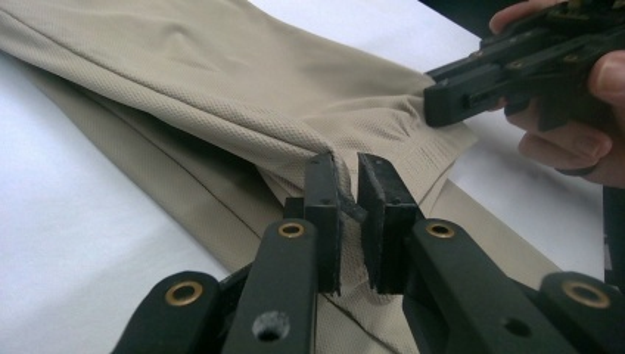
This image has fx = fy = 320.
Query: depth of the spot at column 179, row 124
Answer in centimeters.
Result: The camera is 14.0 centimeters from the spot at column 179, row 124.
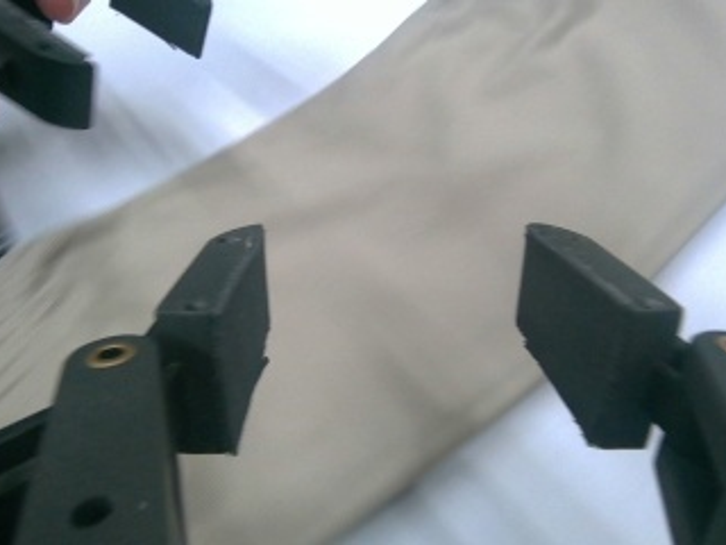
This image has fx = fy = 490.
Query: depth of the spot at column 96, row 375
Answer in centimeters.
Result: The camera is 6.6 centimeters from the spot at column 96, row 375.
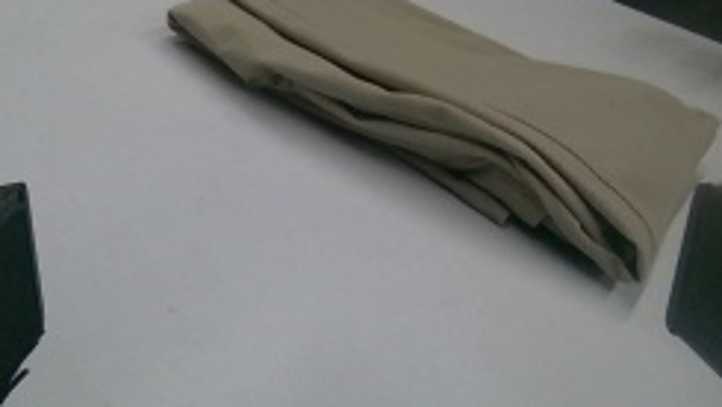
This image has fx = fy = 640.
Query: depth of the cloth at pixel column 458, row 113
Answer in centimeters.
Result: The camera is 24.8 centimeters from the cloth at pixel column 458, row 113.
